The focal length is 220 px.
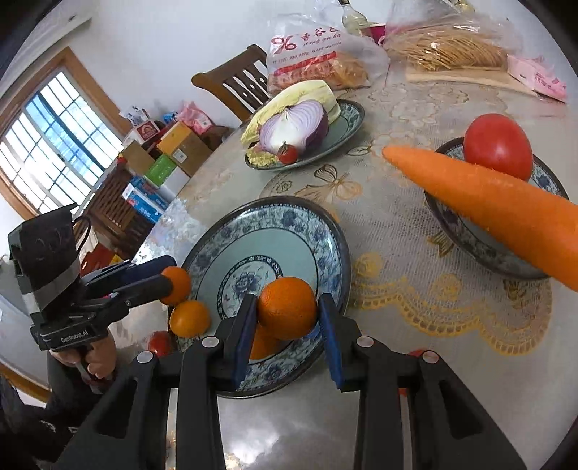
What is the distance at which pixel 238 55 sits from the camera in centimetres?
64.0

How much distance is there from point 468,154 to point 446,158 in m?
0.037

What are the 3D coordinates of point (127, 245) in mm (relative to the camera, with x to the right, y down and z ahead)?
(-1378, 19, 1527)

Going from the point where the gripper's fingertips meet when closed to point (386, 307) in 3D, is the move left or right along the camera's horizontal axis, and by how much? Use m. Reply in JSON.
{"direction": "right", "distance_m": 0.060}

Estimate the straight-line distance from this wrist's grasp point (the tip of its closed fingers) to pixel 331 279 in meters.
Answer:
0.033

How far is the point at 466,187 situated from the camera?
3.70 inches

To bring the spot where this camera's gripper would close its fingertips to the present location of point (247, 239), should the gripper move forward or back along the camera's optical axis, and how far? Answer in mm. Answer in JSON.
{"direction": "forward", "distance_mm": 83}

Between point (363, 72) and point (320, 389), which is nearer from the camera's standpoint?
point (320, 389)

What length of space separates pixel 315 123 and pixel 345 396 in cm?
24.0

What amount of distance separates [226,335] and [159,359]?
1.22 inches

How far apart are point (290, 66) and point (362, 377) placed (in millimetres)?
511

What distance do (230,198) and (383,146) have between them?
0.202 metres

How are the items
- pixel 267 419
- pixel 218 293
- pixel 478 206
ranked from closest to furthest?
pixel 478 206, pixel 267 419, pixel 218 293

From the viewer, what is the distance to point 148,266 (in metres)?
0.177

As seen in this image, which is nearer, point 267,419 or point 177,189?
point 267,419

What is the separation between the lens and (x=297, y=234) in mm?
186

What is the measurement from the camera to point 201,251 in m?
0.224

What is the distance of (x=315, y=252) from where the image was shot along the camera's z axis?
16.6 centimetres

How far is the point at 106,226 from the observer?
139.1 cm

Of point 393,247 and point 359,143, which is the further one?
point 359,143

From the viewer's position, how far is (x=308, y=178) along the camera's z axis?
235 millimetres

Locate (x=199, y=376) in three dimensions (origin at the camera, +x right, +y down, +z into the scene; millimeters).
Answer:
(-30, 44, 59)

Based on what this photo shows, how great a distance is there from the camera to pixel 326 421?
0.101 meters

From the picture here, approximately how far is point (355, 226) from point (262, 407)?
0.503 ft

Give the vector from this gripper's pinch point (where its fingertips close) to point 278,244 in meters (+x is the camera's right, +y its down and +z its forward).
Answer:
(-0.011, -0.036, 0.062)

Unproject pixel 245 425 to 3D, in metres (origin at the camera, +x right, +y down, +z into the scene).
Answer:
(-0.032, 0.130, 0.117)

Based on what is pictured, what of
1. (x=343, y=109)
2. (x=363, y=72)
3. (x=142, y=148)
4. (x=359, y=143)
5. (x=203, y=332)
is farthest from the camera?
(x=142, y=148)
